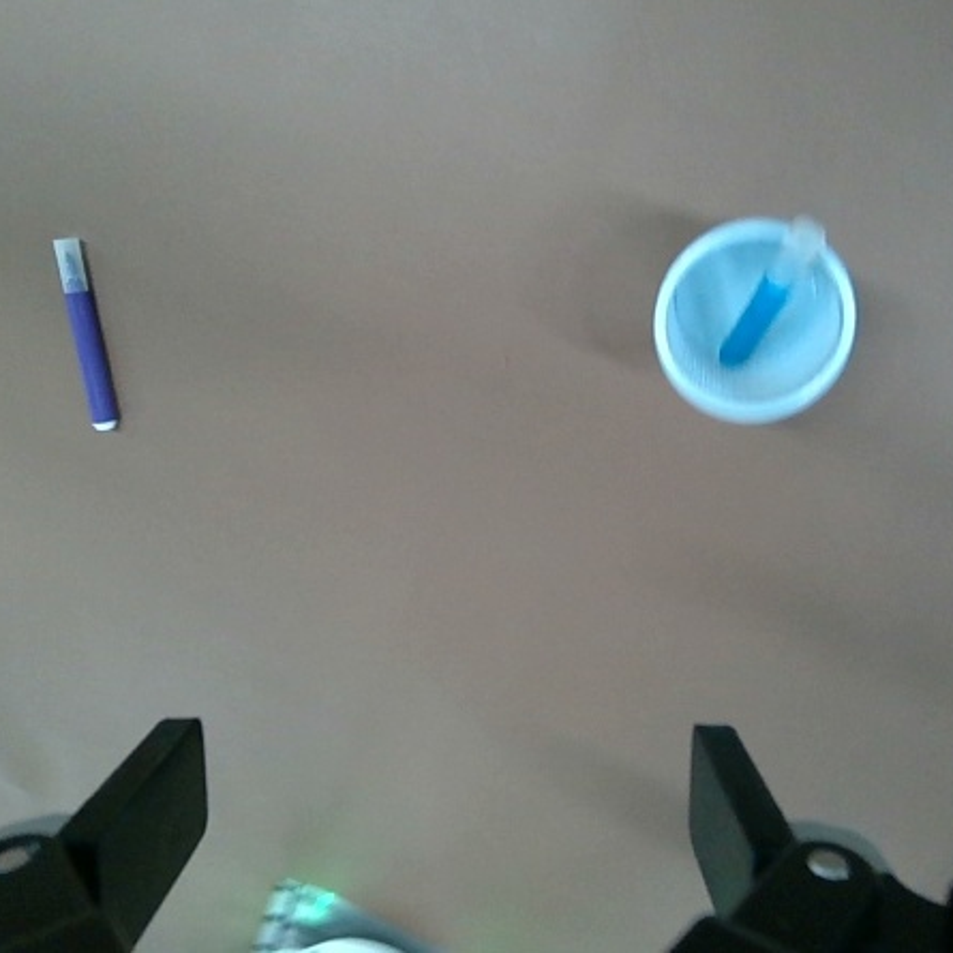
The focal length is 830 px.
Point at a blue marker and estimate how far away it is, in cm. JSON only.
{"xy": [80, 298], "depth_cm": 55.6}
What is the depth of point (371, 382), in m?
0.537
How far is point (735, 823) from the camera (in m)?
0.118
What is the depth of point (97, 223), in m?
0.546
